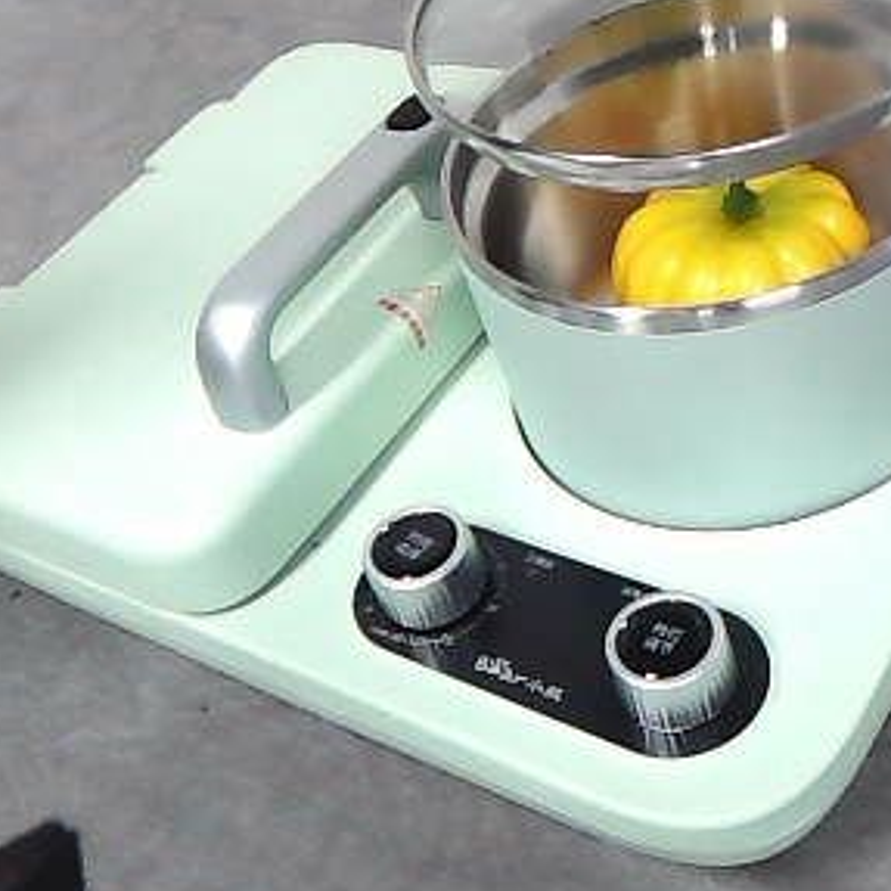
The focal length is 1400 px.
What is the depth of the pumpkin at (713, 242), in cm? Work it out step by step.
Actual size ~ 7.9 cm
Endpoints: (613, 261), (863, 215)
Size in the image = sqrt((863 - 613)**2 + (261 - 215)**2) = 254 px
Distance = focal length * actual size / size in the image = 1400 * 7.9 / 254 = 43.5 cm
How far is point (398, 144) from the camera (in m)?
0.462
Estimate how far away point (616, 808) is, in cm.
36.7
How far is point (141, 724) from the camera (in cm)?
48.7
